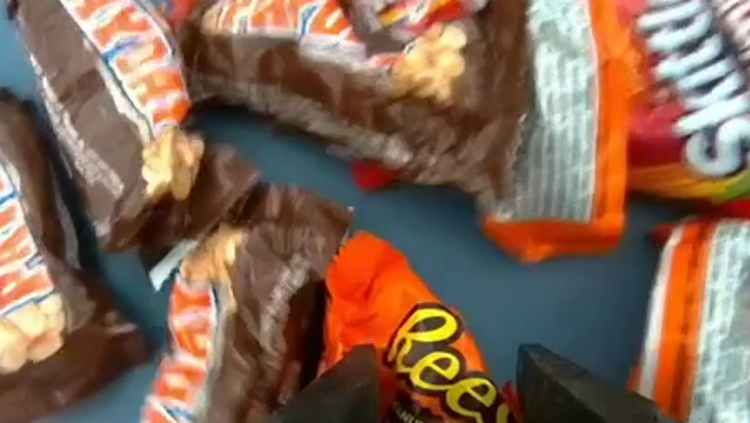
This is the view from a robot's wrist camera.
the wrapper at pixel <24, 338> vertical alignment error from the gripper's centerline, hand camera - Up 0.3 in
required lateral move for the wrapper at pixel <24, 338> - Left
